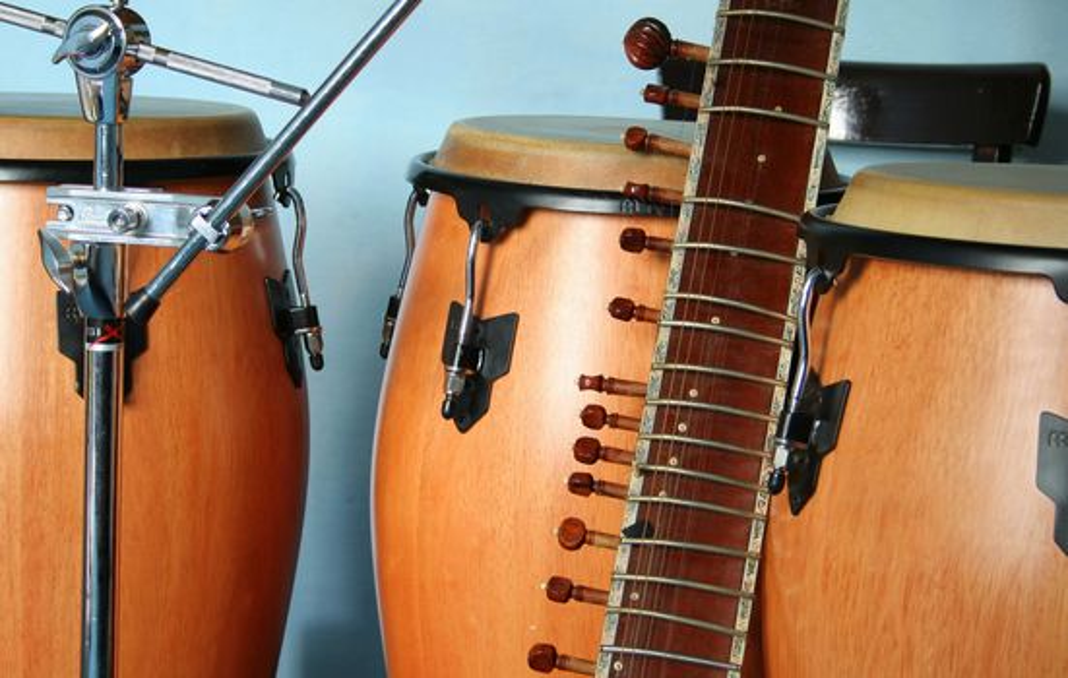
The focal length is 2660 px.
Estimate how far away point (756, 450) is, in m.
1.748
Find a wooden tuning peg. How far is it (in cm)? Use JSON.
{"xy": [658, 45], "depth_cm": 179.7}
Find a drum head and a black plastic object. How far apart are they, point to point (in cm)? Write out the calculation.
Drum head: pixel (561, 152), depth: about 189.6 cm
Black plastic object: pixel (479, 361), depth: about 192.2 cm
Difference in the image plane: about 16.0 cm
Depth difference = 192.2 - 189.6 = 2.6 cm
Distance = sqrt(difference in the image plane^2 + depth difference^2) = sqrt(16.0^2 + 2.6^2) = 16.2 cm
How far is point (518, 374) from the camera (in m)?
1.909
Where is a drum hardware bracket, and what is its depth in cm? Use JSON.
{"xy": [807, 411], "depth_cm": 168.5}
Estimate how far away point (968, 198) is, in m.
1.609
